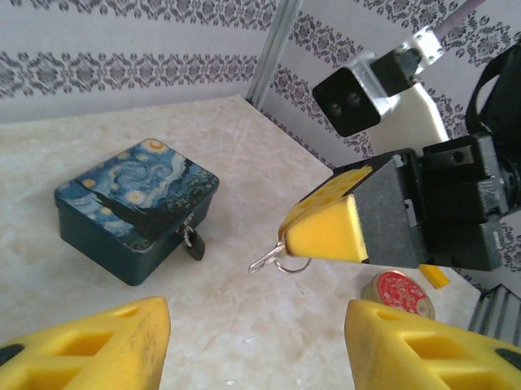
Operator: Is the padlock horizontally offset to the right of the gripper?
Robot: No
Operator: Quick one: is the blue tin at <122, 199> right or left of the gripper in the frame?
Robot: Left
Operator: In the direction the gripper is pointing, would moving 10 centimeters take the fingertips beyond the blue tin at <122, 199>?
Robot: No
